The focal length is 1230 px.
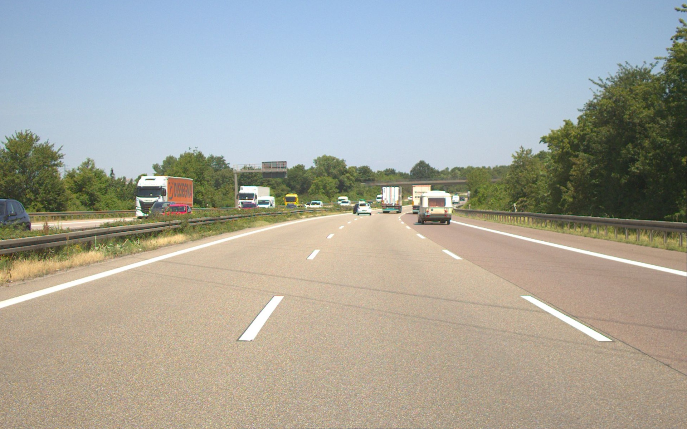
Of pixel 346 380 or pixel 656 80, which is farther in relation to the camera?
pixel 656 80

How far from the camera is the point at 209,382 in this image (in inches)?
393

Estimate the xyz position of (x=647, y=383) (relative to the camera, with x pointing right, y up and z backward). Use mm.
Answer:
(2487, -1404, -9968)

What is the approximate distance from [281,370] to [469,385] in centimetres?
184

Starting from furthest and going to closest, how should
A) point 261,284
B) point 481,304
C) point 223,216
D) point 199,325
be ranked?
1. point 223,216
2. point 261,284
3. point 481,304
4. point 199,325

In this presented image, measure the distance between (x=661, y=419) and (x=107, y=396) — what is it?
4.04 meters

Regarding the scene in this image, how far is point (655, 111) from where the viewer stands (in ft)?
194

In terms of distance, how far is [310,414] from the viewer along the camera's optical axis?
8.52 metres

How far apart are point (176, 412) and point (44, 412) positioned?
3.08ft

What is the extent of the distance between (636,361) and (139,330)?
5.63 meters

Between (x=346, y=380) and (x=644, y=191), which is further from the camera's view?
(x=644, y=191)

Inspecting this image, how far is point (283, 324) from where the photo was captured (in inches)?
572

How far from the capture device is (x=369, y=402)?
8.97m

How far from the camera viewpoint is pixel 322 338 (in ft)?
42.9

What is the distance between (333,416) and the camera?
844 centimetres

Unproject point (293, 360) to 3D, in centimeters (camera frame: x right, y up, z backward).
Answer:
(-43, -137, -1125)

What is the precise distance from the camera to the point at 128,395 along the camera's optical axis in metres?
9.31

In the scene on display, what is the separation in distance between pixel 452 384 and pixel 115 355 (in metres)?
3.44

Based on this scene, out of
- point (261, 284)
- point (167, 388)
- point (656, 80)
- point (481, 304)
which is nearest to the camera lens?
point (167, 388)

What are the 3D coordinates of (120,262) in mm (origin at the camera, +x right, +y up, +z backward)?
(-5116, -1204, -28337)

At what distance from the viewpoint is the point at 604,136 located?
241ft

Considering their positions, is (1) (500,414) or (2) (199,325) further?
(2) (199,325)

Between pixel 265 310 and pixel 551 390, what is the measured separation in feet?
23.4
